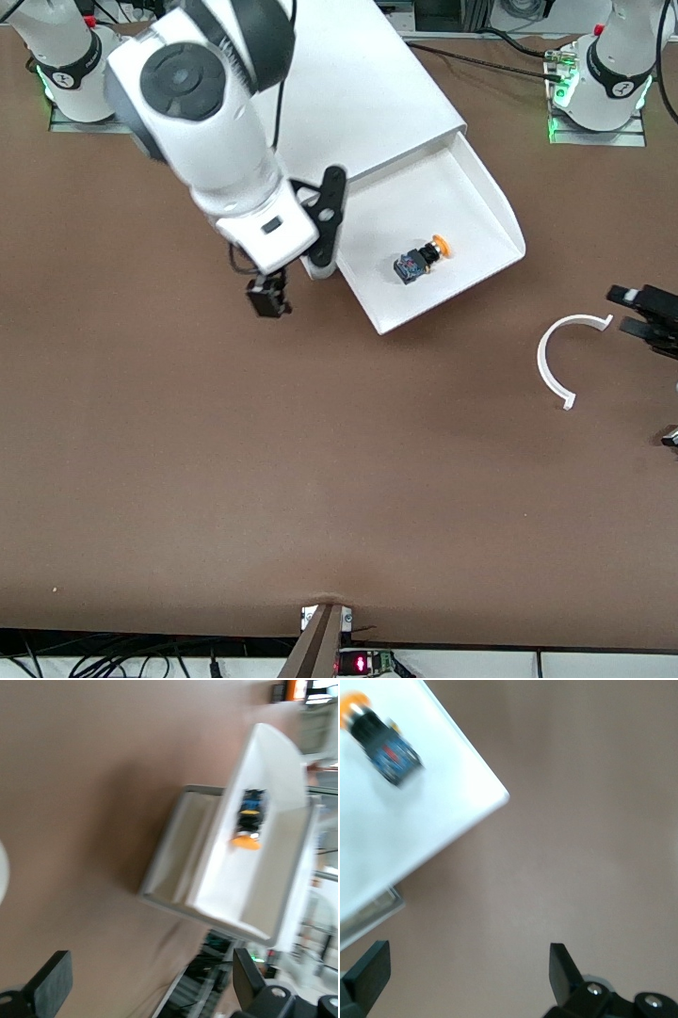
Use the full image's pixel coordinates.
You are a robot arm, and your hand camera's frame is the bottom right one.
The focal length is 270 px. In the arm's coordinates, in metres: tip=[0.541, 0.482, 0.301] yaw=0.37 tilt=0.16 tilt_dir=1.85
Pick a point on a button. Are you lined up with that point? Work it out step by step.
Button: at (376, 739)
Where the gripper would land: (479, 893)
Error right in the picture ≈ -0.082 m
Error up in the picture ≈ 0.158 m
Picture right, in the arm's axes = (cos(yaw), sin(yaw)) = (cos(0.37), sin(0.37)) = (0.932, 0.362)
Picture up, in the arm's axes = (-sin(yaw), cos(yaw)) = (-0.362, 0.932)
Move = error right × picture right + error up × picture up = -0.082 × (0.932, 0.362) + 0.158 × (-0.362, 0.932) = (-0.134, 0.118) m
Goal = tip + move = (0.541, 0.482) + (-0.134, 0.118) = (0.407, 0.600) m
Length of the move = √((-0.134)² + 0.118²) = 0.179 m
Lined up (within 0.02 m)? 0.179 ≥ 0.02, so no
